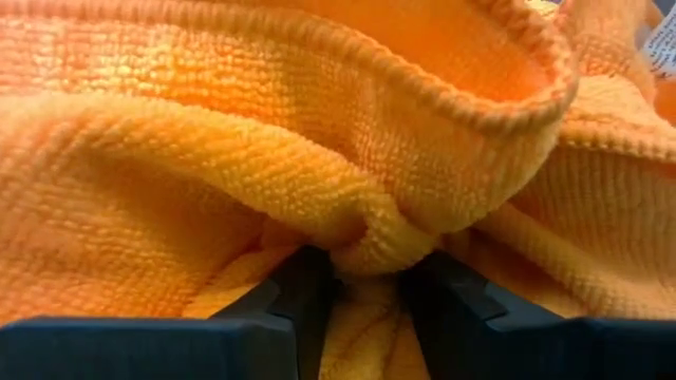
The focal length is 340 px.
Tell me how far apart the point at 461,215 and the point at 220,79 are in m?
0.060

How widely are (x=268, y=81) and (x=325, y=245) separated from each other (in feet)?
0.131

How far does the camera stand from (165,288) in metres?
0.084

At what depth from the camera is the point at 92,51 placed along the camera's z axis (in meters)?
0.074

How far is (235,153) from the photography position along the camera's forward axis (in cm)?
6.9

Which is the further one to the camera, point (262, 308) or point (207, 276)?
point (207, 276)

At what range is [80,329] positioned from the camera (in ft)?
0.114

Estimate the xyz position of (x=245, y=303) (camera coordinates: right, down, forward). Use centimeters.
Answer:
(-1.8, 2.1, 6.4)

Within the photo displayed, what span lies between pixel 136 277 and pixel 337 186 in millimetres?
54

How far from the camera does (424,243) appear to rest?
82 mm

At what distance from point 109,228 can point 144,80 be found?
0.112ft

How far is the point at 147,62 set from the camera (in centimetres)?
7.2

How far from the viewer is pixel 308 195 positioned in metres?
0.072

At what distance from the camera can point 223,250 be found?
3.49 inches

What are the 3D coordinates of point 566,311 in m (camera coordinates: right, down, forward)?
(0.057, 0.030, 0.086)
